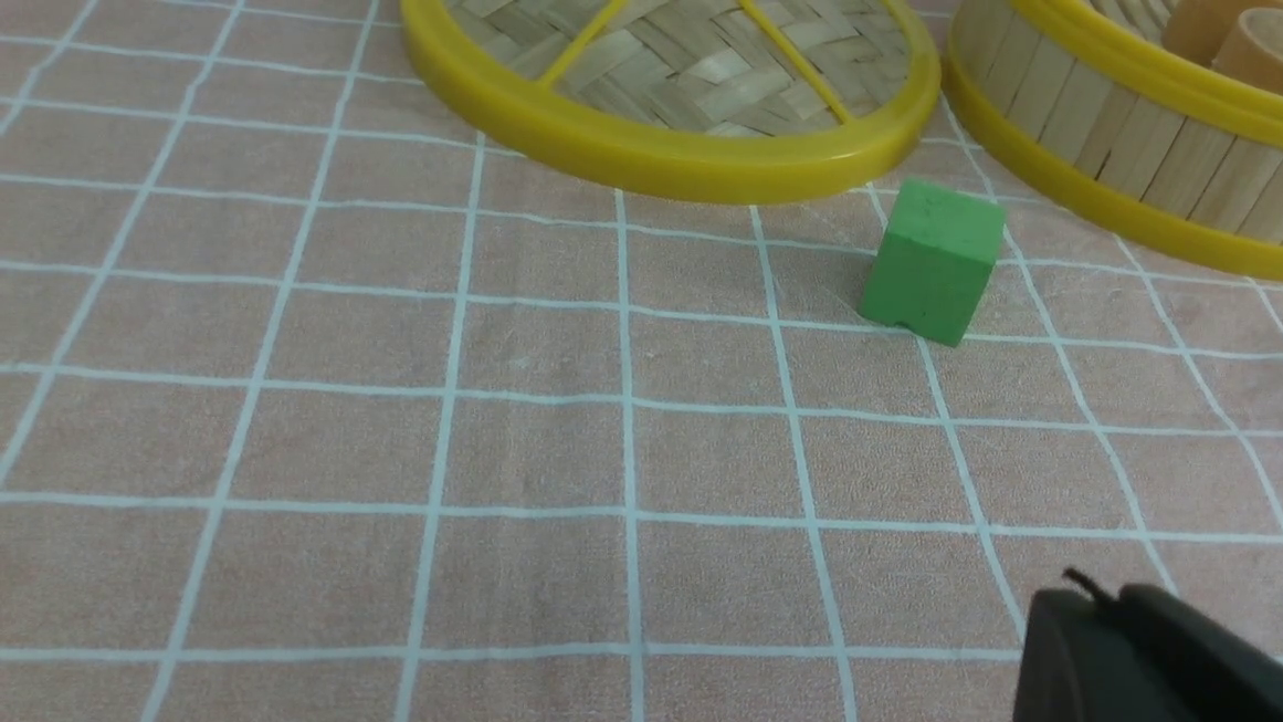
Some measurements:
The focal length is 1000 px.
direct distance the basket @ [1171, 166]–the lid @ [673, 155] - 18.1cm
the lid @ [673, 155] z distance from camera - 33.8cm
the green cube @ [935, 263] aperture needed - 3.4cm
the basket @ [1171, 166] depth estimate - 36.3cm
